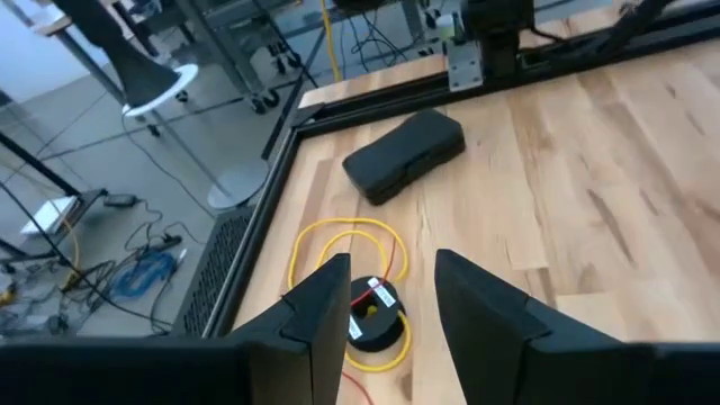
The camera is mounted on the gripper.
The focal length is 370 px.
What's the forward offset of the black box at <406, 152> from the fingertips along the tool axis? Reply in plain English.
Estimated 38.7 cm.
The red-and-white label at <384, 295>: how far above or below the gripper axis, as the wrist camera sees it? Reply in plain English.
Looks like 14.8 cm down.
Does the black box at <406, 152> lie left or right of the jaws? Reply in plain English.
Right, as far as I can tell.
10 cm forward along the gripper axis — would that still leave it short of the red-and-white label at <384, 295>? Write 1 for yes and 0 for no.
1
